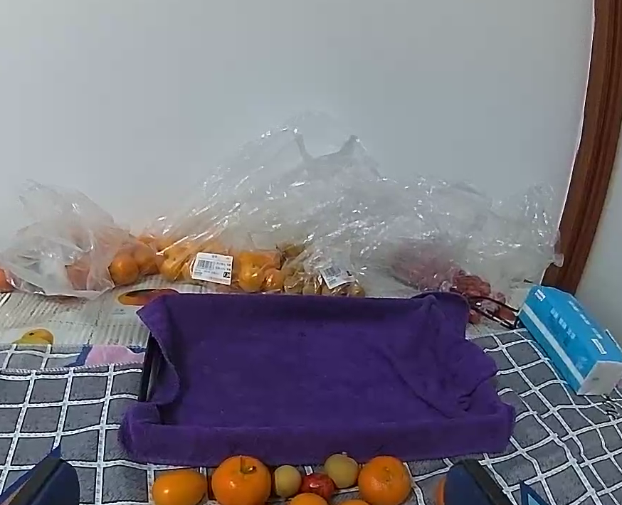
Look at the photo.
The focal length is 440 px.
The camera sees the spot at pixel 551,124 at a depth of 68.3 centimeters.
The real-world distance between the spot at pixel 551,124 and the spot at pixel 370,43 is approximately 35.8 centimeters.
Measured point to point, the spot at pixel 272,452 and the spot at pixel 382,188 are 35.9 centimeters apart.
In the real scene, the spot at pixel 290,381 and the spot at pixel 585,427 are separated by 33.2 centimeters, point to point.
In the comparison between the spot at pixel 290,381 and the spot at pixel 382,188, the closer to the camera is the spot at pixel 290,381.
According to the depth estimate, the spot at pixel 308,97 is 60.5 centimeters from the camera.
